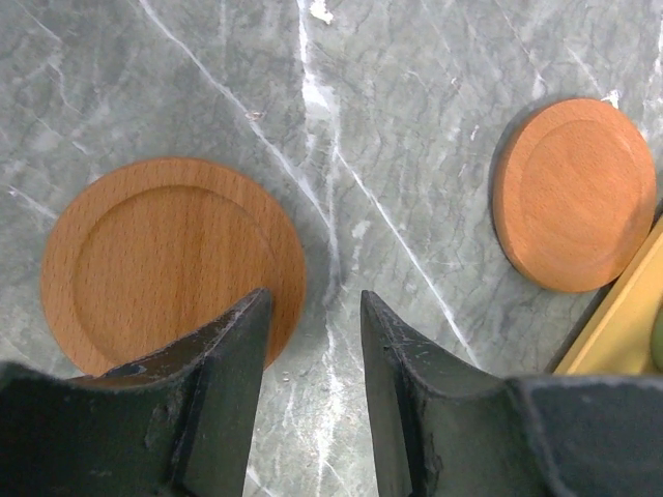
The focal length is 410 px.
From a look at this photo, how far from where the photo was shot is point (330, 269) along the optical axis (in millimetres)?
166

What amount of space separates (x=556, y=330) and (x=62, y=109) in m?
0.229

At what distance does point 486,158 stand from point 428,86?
41 mm

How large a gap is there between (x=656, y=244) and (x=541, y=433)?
0.210 meters

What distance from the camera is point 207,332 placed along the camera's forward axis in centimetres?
10.3

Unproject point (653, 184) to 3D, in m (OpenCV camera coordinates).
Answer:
(0.158, -0.032, 0.196)

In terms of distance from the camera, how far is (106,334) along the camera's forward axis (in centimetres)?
14.2

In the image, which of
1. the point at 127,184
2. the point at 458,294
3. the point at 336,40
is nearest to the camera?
the point at 127,184

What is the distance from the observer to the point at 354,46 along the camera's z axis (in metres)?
0.160

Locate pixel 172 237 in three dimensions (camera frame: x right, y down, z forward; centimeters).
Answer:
(-5.6, -0.5, 14.4)

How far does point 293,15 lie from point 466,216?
0.109 metres

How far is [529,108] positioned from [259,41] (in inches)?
4.82

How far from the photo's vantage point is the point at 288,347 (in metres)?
0.164

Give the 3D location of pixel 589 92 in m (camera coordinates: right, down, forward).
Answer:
(0.124, -0.076, 0.191)

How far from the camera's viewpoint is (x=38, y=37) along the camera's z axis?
0.133 metres

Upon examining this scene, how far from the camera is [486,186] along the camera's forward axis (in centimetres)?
18.1

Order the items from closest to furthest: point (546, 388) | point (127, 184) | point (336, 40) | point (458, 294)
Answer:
point (546, 388) < point (127, 184) < point (336, 40) < point (458, 294)

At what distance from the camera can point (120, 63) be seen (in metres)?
0.140

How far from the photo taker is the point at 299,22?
154 mm

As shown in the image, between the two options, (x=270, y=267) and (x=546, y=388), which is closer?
(x=546, y=388)

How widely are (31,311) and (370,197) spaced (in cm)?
13.1

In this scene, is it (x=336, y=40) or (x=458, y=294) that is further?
(x=458, y=294)
